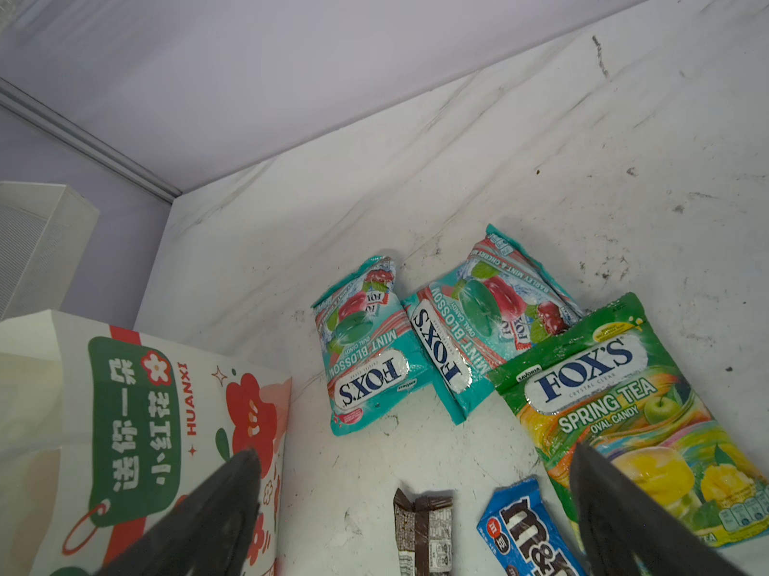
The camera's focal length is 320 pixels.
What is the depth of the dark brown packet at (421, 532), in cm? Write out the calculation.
Real size ≈ 4.8 cm
Edges: (395, 532), (451, 532)
Apparent size = 451 − 395 = 56 px
Distance from the camera = focal length × real size ÷ apparent size = 320 × 4.8 ÷ 56 = 27.4 cm
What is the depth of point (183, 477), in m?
0.24
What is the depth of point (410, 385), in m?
0.32
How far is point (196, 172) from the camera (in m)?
0.70
